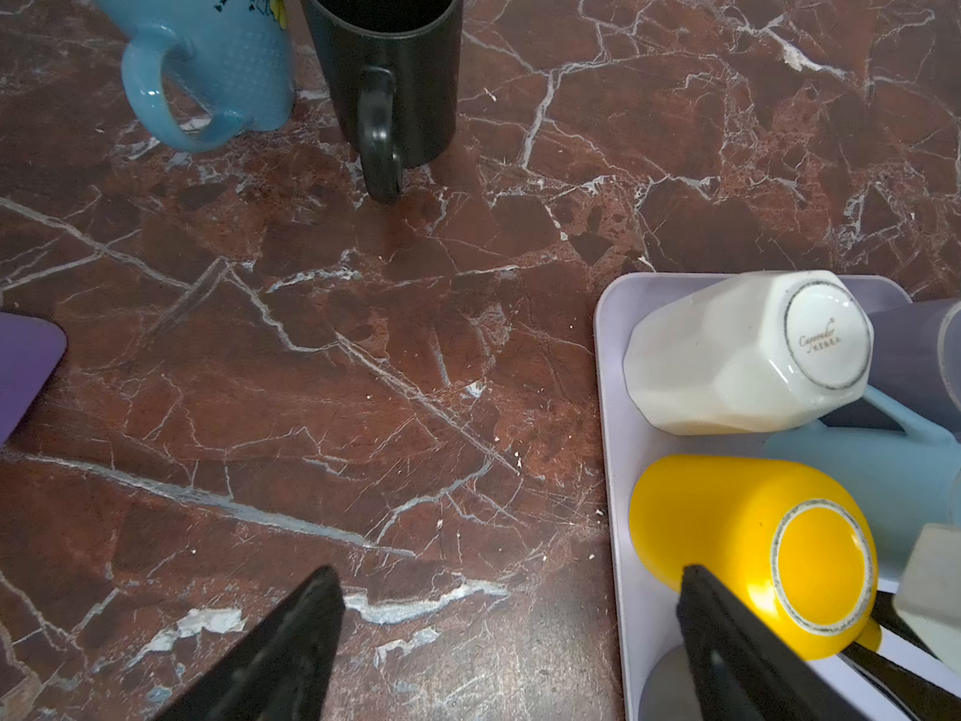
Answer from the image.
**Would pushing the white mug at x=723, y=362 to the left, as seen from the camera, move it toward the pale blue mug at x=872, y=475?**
no

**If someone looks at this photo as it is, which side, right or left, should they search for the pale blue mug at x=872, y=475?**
right

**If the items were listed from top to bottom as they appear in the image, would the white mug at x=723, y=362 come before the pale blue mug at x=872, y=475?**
yes

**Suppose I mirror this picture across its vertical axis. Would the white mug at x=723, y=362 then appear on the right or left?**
left

